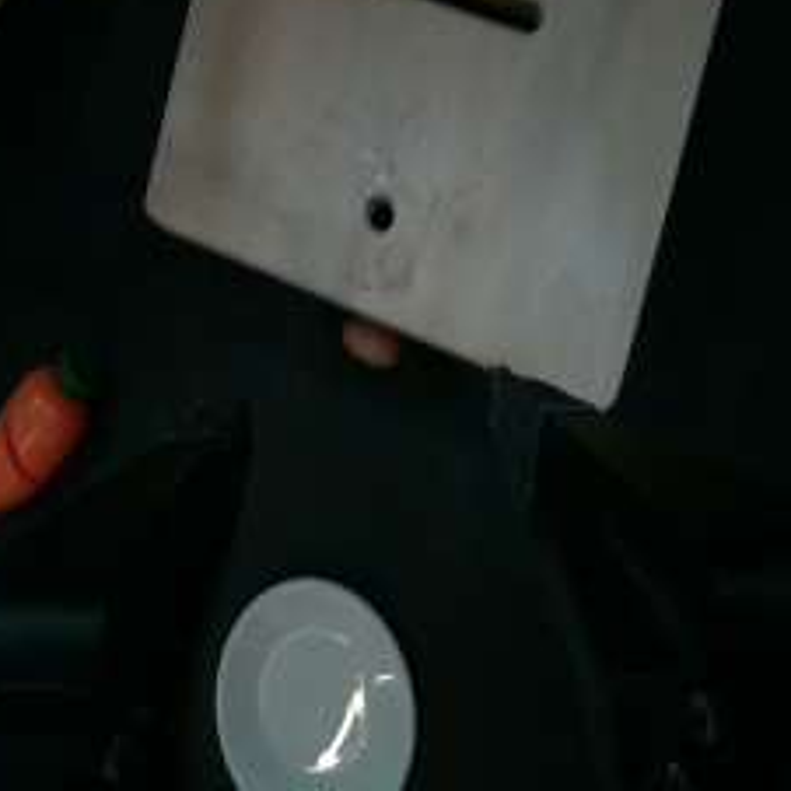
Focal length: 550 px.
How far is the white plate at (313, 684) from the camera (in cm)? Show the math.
Physical size ≈ 9.4 cm
Opposite edges: (218, 684), (411, 684)
Apparent size = 411 - 218 = 193 px
Distance = focal length × physical size / apparent size = 550 × 9.4 / 193 = 26.8 cm
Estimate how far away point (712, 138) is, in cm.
23.8
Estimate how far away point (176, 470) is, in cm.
10.1
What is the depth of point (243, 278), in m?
0.271
